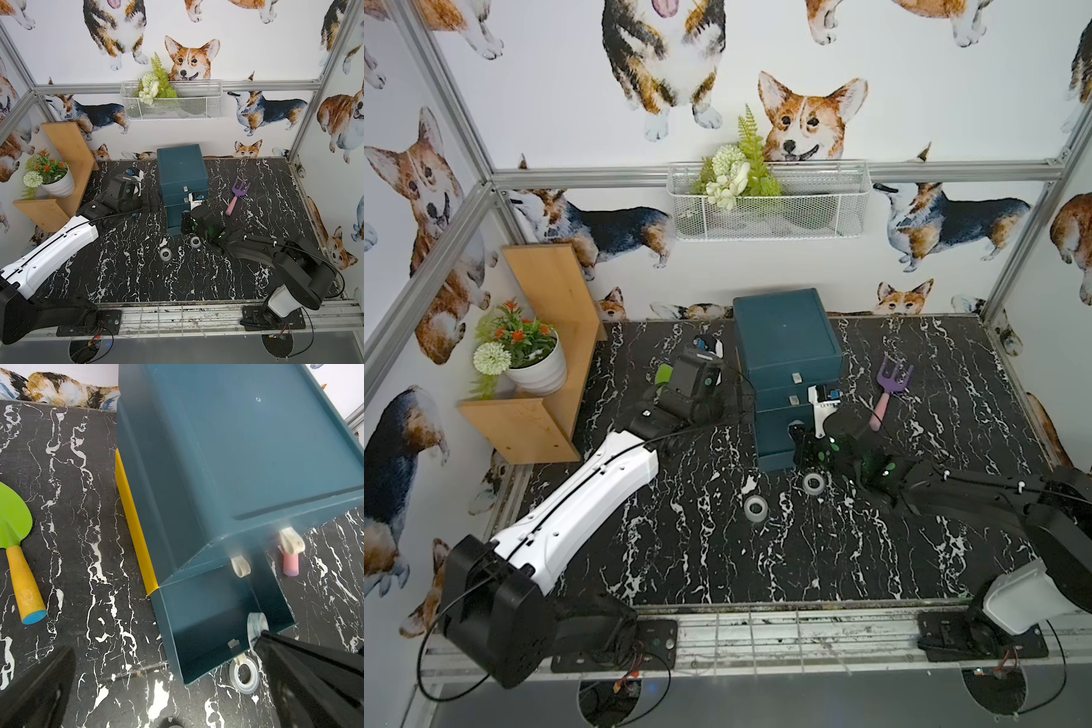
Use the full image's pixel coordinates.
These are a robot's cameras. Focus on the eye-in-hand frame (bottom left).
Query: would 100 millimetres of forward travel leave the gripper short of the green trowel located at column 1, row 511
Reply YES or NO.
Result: YES
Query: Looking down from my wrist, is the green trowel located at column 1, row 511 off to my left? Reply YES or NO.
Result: YES
